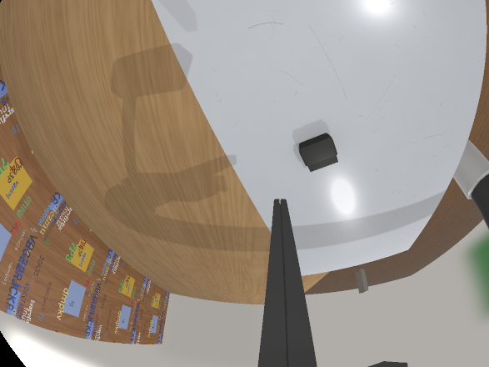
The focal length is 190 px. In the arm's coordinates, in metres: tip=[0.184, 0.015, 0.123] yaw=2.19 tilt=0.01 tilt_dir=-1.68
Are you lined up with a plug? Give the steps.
Plug: pixel (318, 152)
Going straight down, the gripper lands at: (276, 142)
Error right in the picture: about 0.041 m
Error up in the picture: about -0.003 m
Picture right, in the arm's axes = (cos(yaw), sin(yaw)) = (cos(2.19), sin(2.19)) = (-0.580, 0.814)
Picture up, in the arm's axes = (-sin(yaw), cos(yaw)) = (-0.814, -0.580)
Move = error right * picture right + error up * picture up = 0.041 * (-0.580, 0.814) + (-0.003) * (-0.814, -0.580) = (-0.021, 0.035) m
New position = tip + move = (0.184, 0.015) + (-0.021, 0.035) = (0.163, 0.050) m
Distance to move = sqrt((-0.021)^2 + 0.035^2) = 0.041 m
Lined up (within 0.02 m)? 0.041 >= 0.02, so no
